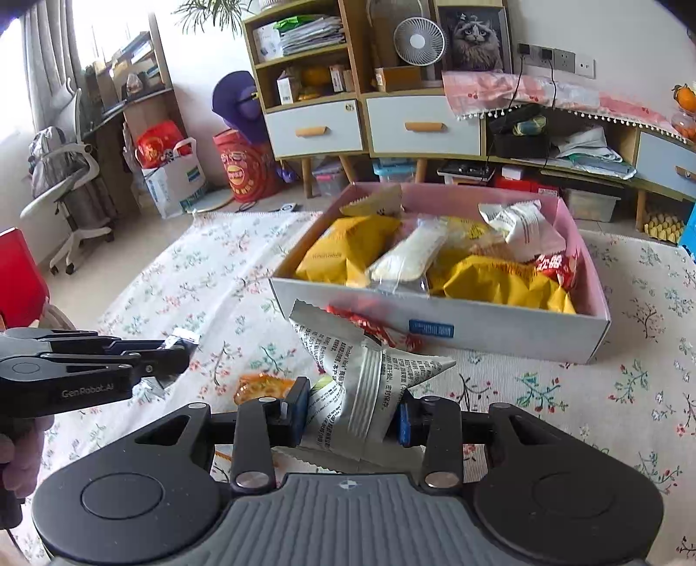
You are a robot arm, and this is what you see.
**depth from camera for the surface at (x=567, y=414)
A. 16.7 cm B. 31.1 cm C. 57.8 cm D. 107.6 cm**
A

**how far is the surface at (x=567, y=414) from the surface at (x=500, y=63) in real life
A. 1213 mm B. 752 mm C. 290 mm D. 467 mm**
A

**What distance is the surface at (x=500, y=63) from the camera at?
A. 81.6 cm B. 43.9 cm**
A

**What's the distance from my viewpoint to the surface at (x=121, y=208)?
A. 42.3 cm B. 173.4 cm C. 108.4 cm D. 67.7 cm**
B

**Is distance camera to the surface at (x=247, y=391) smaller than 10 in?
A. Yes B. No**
A

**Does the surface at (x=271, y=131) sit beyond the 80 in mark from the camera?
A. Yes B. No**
B

